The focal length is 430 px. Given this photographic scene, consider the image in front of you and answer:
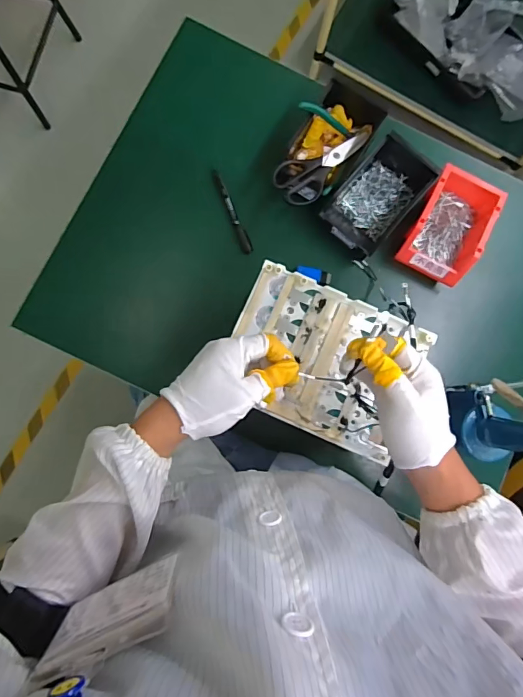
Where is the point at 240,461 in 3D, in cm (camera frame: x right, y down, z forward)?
(-2.9, 15.5, 59.0)

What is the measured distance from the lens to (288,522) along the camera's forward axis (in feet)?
1.19

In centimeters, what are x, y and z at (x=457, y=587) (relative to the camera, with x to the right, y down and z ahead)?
(16.9, 20.6, 37.1)

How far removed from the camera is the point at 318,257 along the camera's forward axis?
74.1 cm

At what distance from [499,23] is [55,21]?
151.7 cm

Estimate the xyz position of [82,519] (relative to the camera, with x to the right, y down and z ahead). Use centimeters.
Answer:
(-14.5, 13.8, 34.9)

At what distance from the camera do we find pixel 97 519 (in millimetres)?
351

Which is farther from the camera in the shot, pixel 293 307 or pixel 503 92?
pixel 503 92

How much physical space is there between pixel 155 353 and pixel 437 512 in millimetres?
539

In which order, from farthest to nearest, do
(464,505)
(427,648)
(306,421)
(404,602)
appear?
(306,421) → (464,505) → (404,602) → (427,648)

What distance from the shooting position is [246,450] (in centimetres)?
61.3

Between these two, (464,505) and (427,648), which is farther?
(464,505)

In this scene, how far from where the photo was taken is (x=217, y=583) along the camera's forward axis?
28.1cm

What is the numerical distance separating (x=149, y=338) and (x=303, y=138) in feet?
1.41

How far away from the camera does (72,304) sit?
2.318ft

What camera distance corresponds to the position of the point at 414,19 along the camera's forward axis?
4.818 feet

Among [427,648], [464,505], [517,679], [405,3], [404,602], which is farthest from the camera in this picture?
[405,3]

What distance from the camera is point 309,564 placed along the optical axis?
0.32 meters

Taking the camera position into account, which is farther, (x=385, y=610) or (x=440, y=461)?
(x=440, y=461)

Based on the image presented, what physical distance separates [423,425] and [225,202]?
502 mm

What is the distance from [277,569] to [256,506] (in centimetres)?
8.9

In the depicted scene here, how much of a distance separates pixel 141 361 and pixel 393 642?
599 mm

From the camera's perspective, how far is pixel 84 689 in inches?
9.43
